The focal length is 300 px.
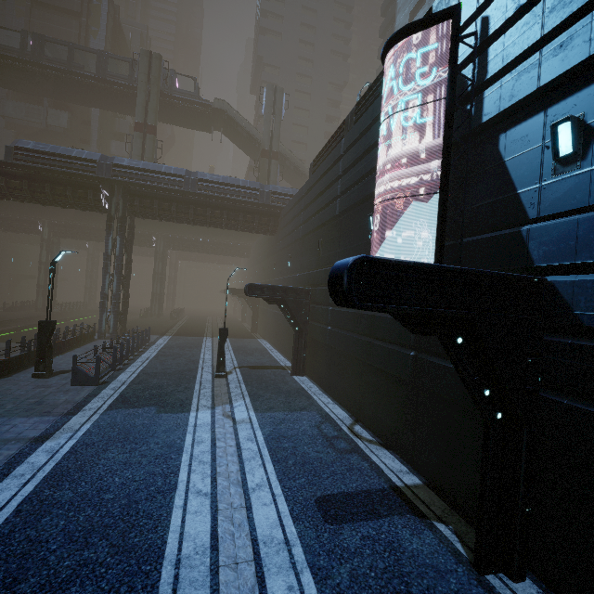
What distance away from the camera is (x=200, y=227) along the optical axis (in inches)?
1425

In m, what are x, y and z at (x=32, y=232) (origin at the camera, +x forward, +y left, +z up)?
(38.38, 34.24, 8.33)

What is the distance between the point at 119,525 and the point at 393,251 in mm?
9595

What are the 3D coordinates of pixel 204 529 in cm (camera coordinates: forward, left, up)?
(541, 168, -424)

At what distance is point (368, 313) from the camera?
34.2ft

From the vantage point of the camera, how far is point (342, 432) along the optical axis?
9.87 metres

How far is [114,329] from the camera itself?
23.2 meters

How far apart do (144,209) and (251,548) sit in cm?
2436

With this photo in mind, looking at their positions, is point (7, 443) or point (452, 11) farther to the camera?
point (7, 443)

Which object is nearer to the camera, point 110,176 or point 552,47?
point 552,47

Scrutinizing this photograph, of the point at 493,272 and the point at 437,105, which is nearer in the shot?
the point at 493,272

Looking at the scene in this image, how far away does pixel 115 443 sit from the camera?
26.6 ft

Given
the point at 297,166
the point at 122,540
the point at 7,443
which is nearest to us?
the point at 122,540

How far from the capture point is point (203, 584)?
14.4ft

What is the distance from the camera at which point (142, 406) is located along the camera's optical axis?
420 inches

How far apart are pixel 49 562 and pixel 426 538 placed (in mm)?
6299

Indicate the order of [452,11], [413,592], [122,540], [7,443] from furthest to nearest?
[7,443] → [452,11] → [122,540] → [413,592]

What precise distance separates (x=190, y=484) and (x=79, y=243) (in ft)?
195

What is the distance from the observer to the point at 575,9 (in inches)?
188

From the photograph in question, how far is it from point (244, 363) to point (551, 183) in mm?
16739

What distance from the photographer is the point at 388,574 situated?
4754 millimetres

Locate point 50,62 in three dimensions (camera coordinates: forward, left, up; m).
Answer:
(31.97, 26.52, 25.23)

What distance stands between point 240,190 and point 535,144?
22.1 meters
